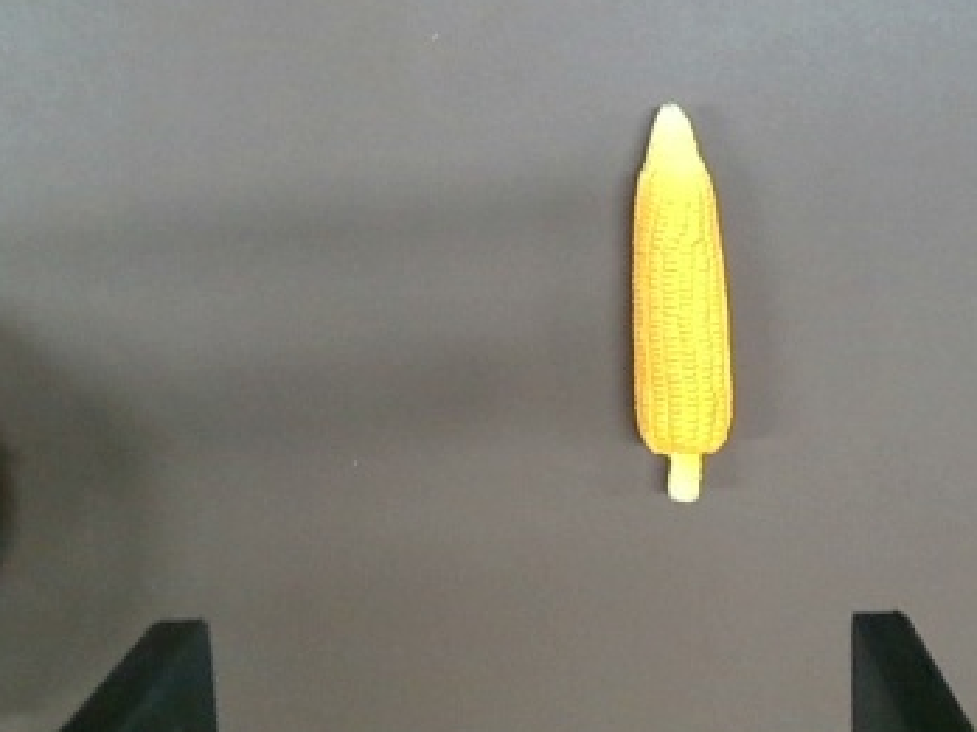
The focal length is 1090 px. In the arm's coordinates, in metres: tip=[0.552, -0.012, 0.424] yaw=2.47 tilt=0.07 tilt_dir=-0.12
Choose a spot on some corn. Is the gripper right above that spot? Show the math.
Corn: at (678, 256)
Spot straight below the gripper: (626, 225)
Offset right in the picture ≈ 0.027 m
Offset up in the picture ≈ -0.010 m
Picture right, in the arm's axes = (cos(yaw), sin(yaw)) = (cos(2.47), sin(2.47)) = (-0.783, 0.622)
Picture up, in the arm's axes = (-sin(yaw), cos(yaw)) = (-0.622, -0.783)
Move = offset right × picture right + offset up × picture up = 0.027 × (-0.783, 0.622) + (-0.010) × (-0.622, -0.783) = (-0.015, 0.025) m
Target = tip + move = (0.552, -0.012) + (-0.015, 0.025) = (0.537, 0.013) m
Distance to move = √((-0.015)² + 0.025²) = 0.029 m
Lined up (within 0.02 m)? 0.029 ≥ 0.02, so no
